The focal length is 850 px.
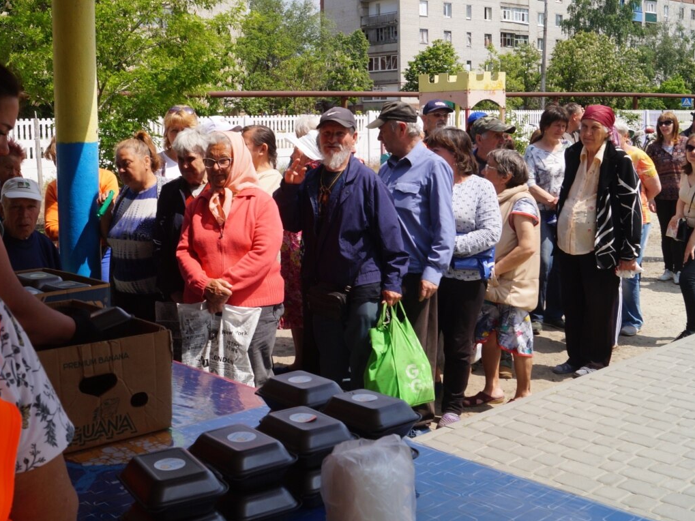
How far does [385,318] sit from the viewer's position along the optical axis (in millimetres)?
4785

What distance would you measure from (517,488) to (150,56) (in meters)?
8.10

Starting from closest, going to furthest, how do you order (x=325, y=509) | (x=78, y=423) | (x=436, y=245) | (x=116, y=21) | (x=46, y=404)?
(x=46, y=404)
(x=325, y=509)
(x=78, y=423)
(x=436, y=245)
(x=116, y=21)

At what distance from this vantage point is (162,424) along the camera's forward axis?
98.5 inches

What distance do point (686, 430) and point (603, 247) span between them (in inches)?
58.9

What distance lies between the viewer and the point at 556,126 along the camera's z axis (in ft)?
24.4

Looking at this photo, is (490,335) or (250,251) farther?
(490,335)

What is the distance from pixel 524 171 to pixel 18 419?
5.17 m

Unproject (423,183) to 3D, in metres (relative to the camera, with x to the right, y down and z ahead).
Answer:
(0.46, -0.47, 5.18)

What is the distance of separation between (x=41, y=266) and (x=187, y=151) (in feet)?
3.49

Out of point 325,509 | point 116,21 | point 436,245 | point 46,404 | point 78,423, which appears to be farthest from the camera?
point 116,21

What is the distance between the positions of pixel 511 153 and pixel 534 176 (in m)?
1.76

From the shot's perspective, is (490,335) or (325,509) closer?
(325,509)

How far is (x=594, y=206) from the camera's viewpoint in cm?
629

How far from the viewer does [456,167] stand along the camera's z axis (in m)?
5.72

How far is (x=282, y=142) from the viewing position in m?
13.2

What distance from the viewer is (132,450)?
7.78 ft

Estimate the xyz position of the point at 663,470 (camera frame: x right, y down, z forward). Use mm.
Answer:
(1619, 1078, 4587)

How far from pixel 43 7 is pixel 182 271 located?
19.8 ft

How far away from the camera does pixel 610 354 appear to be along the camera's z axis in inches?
261

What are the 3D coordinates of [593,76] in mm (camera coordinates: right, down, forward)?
(14282, -10756, 50594)

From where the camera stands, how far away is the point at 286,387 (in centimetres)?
238

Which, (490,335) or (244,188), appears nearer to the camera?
(244,188)
